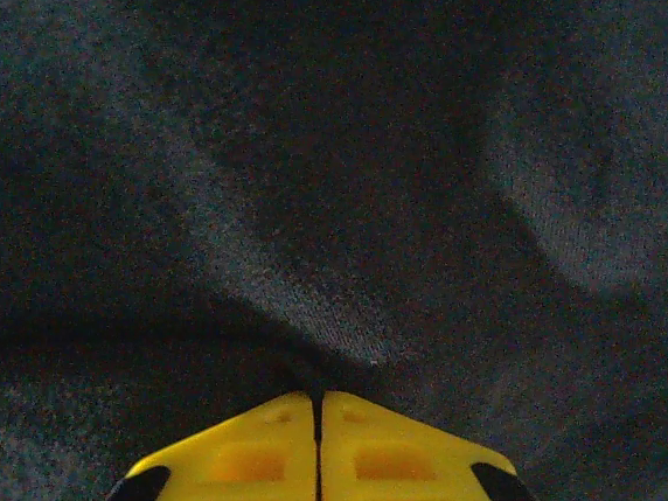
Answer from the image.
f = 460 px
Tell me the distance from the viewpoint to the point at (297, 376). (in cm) 8.7 cm
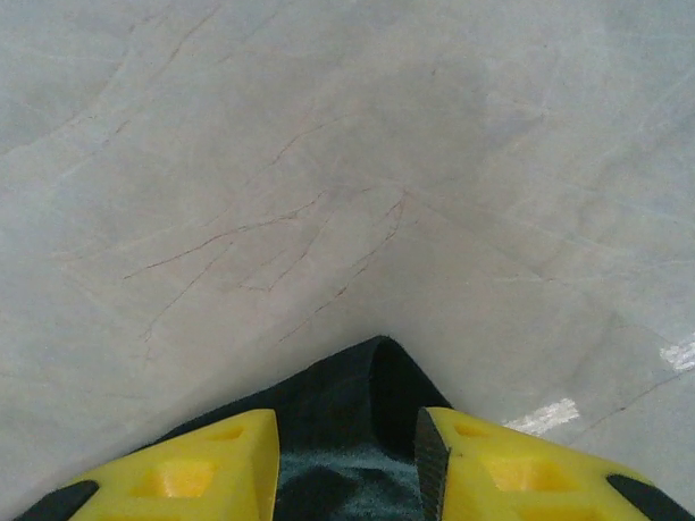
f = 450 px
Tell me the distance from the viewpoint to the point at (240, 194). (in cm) 11.5 cm
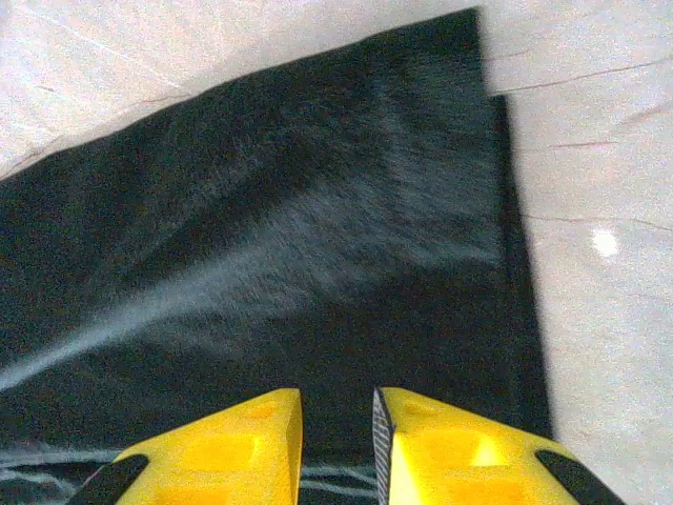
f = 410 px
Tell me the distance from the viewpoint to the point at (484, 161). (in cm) 10.7 cm
